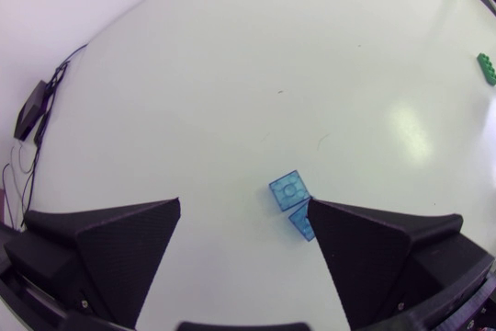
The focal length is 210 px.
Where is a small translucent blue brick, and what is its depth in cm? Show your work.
Location: (289, 191)
Opposite edges: (274, 198), (303, 184)
Apparent span = sqrt((303 - 274)**2 + (198 - 184)**2) = 32 px
Actual span ~ 3.1 cm
Distance from the camera = focal length * actual span / apparent span = 210 * 3.1 / 32 = 20.3 cm
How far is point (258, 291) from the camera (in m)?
0.19
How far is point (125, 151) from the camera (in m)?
0.28
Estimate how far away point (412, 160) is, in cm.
18.3
